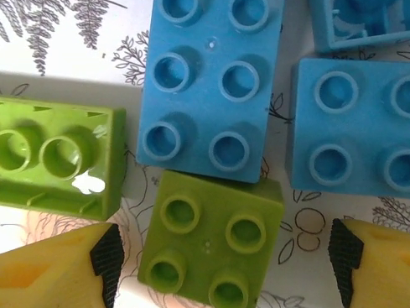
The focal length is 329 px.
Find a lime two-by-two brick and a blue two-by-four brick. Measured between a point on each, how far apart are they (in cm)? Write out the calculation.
Lime two-by-two brick: pixel (212, 247), depth: about 8.1 cm
Blue two-by-four brick: pixel (215, 45), depth: about 7.8 cm
Offset across the image: about 4.9 cm
Depth offset = 8.1 - 7.8 = 0.3 cm
Distance = sqrt(offset across the image^2 + depth offset^2) = sqrt(4.9^2 + 0.3^2) = 4.9 cm
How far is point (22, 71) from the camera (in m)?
0.105
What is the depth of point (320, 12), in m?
0.075
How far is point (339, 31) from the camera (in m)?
0.083
